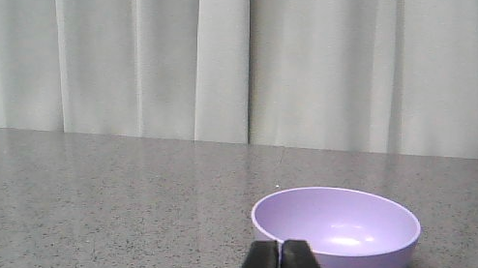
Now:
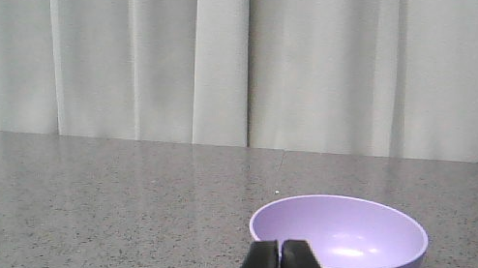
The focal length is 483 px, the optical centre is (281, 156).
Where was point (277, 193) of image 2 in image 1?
[277, 187]
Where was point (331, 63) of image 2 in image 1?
[330, 61]
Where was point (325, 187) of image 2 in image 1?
[324, 181]
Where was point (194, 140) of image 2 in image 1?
[197, 137]
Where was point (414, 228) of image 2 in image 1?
[408, 218]
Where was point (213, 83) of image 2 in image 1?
[215, 81]
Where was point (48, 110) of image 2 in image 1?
[54, 108]
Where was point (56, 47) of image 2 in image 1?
[61, 46]
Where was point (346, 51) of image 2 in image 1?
[345, 50]
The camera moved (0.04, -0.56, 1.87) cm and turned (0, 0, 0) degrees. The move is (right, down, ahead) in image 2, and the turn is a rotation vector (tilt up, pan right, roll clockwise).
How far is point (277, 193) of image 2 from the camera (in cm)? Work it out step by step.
Same point in image 1: (277, 187)
Lens distortion: small
Without the rotation = (277, 187) rotated by (0, 0, 0) degrees = (277, 187)
Parallax in y = 187 − 193 = -6 px, too small to triangulate
Estimated depth ≈ 60.1 cm
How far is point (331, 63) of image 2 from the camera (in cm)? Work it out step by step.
Same point in image 1: (330, 61)
Lens distortion: small
Without the rotation = (330, 61) rotated by (0, 0, 0) degrees = (330, 61)
Parallax in y = 61 − 63 = -2 px, too small to triangulate
Estimated depth ≈ 76.8 cm
